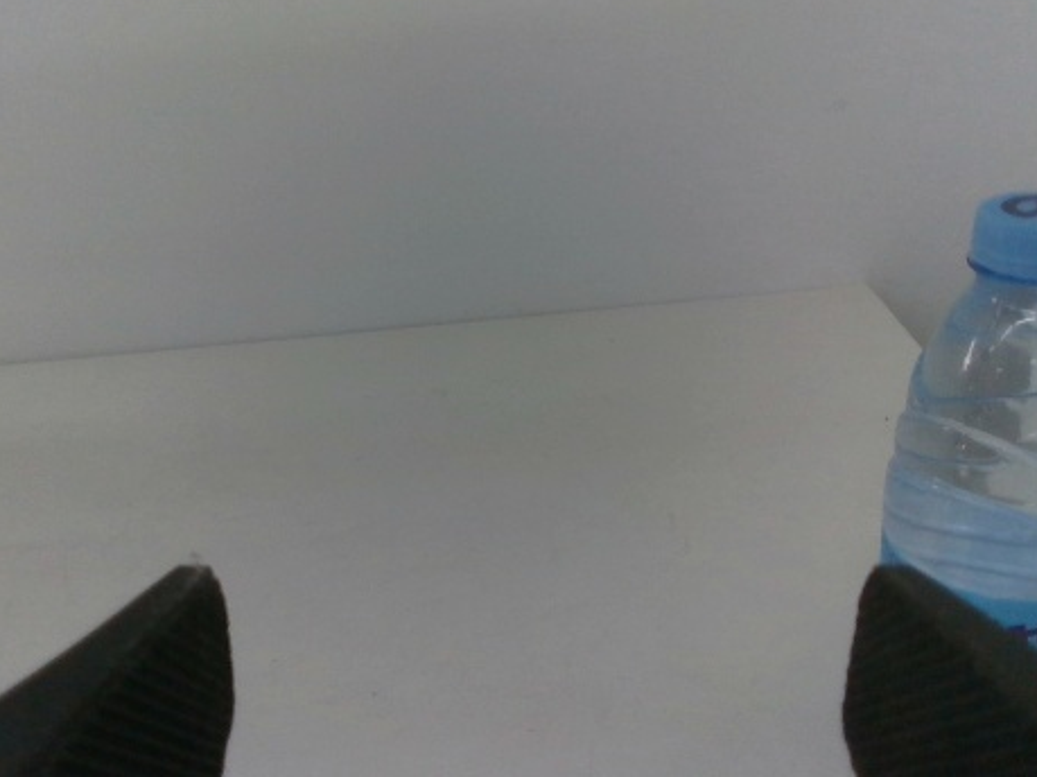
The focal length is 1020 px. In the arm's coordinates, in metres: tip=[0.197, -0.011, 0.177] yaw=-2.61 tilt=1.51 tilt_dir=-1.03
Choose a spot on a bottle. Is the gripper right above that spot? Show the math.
Bottle: pixel (1006, 493)
Spot straight below the gripper: below the picture
Offset right in the picture: about 0.122 m
Offset up in the picture: about 0.139 m
Picture right, in the arm's axes = (cos(yaw), sin(yaw)) = (cos(-2.61), sin(-2.61)) = (-0.862, -0.507)
Picture up, in the arm's axes = (-sin(yaw), cos(yaw)) = (0.507, -0.862)
Move = offset right * picture right + offset up * picture up = 0.122 * (-0.862, -0.507) + 0.139 * (0.507, -0.862) = (-0.035, -0.182) m
Goal = tip + move = (0.197, -0.011) + (-0.035, -0.182) = (0.162, -0.193) m
Distance to move = sqrt((-0.035)^2 + (-0.182)^2) = 0.185 m
Lined up (within 0.02 m)? 0.185 >= 0.02, so no
